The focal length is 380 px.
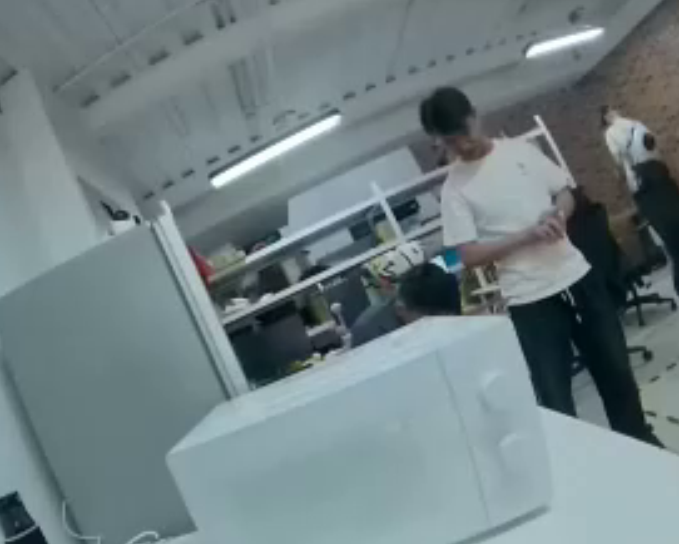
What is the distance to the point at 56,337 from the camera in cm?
73.9

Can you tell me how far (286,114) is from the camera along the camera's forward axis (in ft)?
11.616

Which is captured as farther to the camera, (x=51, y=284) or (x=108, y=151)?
(x=108, y=151)

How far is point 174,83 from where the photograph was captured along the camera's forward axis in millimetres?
2242

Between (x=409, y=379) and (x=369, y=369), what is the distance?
0.178 ft

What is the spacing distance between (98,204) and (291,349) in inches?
84.52

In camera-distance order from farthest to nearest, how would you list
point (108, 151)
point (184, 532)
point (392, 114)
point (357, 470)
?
point (392, 114)
point (108, 151)
point (184, 532)
point (357, 470)

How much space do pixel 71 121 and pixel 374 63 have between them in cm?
262.0

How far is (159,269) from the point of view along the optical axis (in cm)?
85.4

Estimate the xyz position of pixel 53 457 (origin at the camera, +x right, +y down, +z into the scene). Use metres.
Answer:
(-0.678, 0.440, 0.663)

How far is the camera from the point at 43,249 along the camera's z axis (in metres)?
1.320

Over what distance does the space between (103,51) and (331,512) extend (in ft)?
8.158

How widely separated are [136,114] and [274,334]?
82.50 inches

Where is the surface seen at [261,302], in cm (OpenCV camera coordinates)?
(-67.6, 25.6, 337.4)

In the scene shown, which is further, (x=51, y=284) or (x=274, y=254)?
(x=274, y=254)

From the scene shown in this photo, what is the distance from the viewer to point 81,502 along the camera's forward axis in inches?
25.79

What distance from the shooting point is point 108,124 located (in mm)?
2140

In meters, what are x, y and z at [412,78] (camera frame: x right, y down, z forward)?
(0.793, -1.912, 3.973)

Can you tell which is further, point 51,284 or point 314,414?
point 51,284

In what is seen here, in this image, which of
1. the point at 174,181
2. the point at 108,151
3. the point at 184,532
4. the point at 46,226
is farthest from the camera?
the point at 174,181

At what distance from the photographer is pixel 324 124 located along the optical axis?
10.625 ft

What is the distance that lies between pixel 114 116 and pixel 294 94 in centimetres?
163.0

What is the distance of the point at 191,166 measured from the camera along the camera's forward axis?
11.151 feet
